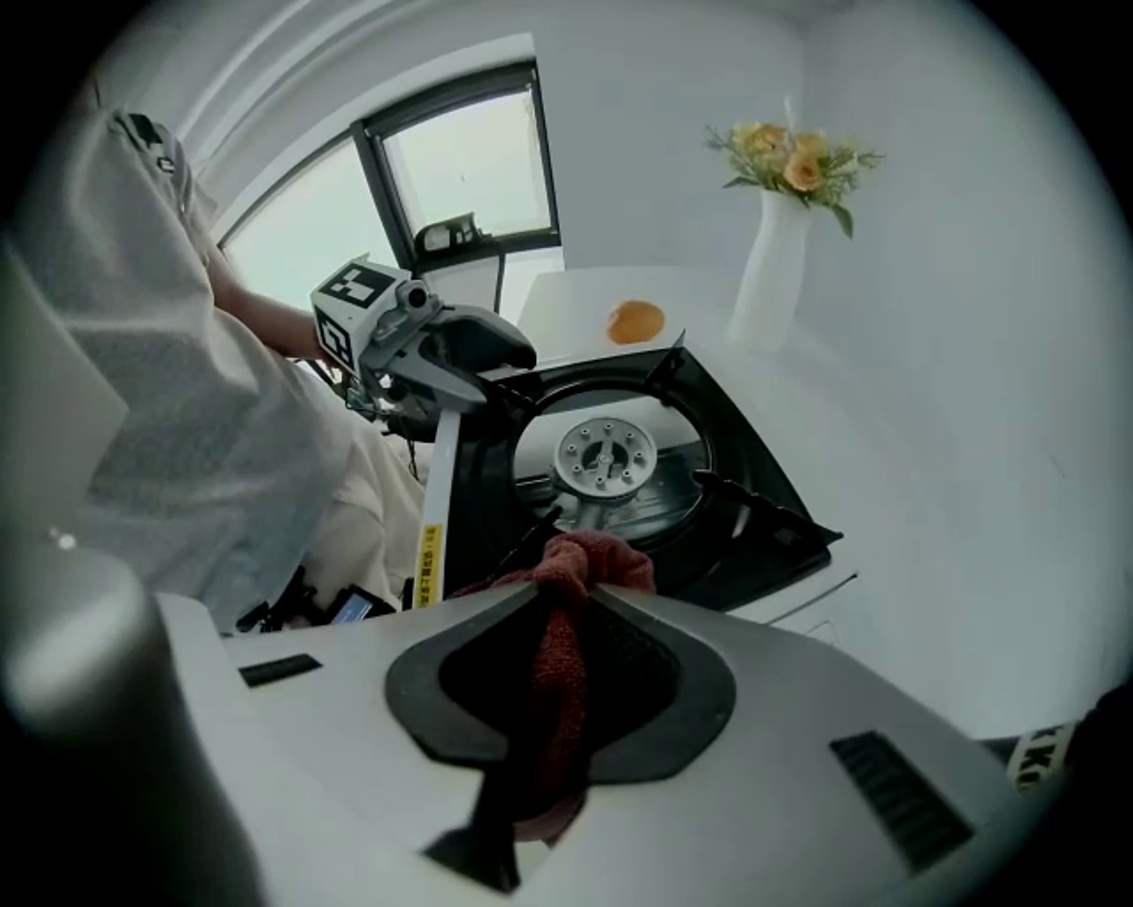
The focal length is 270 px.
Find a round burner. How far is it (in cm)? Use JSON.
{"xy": [609, 459], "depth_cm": 18.3}
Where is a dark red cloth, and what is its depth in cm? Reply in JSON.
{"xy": [569, 583], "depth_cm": 9.6}
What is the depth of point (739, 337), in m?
0.379
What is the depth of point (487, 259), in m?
1.204
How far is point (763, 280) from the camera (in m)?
0.298
